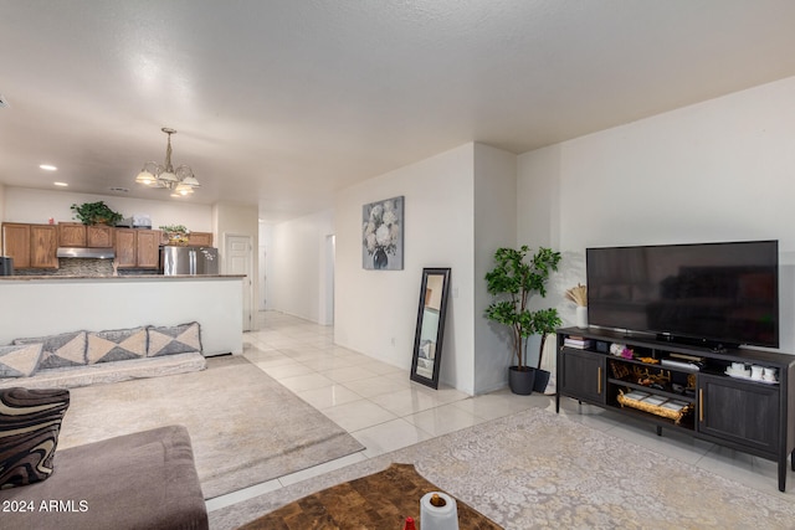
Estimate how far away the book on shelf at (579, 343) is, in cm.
347.9
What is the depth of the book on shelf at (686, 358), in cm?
291.9
